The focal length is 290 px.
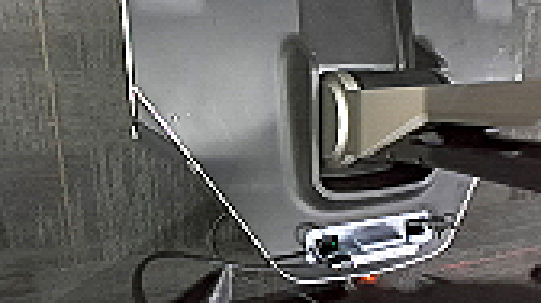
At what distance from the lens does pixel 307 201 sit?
416 mm

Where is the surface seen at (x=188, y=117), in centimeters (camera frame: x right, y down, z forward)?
(-9.9, -5.3, 36.6)

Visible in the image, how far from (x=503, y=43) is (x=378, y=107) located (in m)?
0.377

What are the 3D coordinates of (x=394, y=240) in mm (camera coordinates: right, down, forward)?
(193, 122, 434)

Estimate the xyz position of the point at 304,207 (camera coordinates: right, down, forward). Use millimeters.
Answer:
(54, 70, 417)

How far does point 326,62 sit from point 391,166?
20.3cm

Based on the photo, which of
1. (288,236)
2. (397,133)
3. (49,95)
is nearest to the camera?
(397,133)

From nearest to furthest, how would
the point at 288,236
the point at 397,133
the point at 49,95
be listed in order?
the point at 397,133, the point at 288,236, the point at 49,95

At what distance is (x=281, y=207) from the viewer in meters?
0.408

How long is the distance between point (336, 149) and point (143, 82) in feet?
0.826

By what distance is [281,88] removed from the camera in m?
0.396

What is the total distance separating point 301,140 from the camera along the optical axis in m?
0.395

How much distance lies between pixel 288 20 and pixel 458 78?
31.5 centimetres

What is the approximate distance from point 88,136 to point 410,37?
0.668 m

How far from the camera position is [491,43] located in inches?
19.67

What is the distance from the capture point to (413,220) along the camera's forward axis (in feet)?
1.558

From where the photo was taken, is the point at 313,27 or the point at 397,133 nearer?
the point at 397,133

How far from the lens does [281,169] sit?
40.5 cm

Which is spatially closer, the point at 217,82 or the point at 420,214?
the point at 217,82

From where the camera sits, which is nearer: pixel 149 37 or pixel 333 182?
pixel 149 37

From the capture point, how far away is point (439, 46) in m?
0.471

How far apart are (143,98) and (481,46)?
0.553 m

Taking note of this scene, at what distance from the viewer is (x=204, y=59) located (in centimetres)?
36.8
